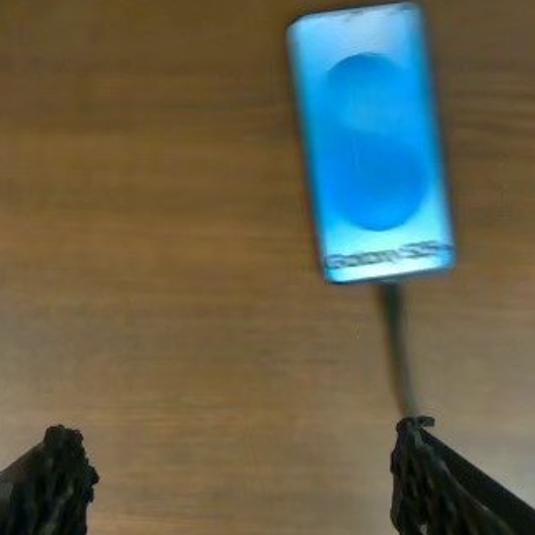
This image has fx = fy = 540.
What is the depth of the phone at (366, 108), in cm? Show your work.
Real size: about 15.7 cm
Opposite edges: (352, 9), (391, 276)
Size in pixels = sqrt((391 - 352)^2 + (276 - 9)^2) = 270 px
Depth = focal length * real size / size in pixels = 540 * 15.7 / 270 = 31.4 cm
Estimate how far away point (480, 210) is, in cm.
31.9
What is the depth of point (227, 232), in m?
0.315
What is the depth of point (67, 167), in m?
0.313
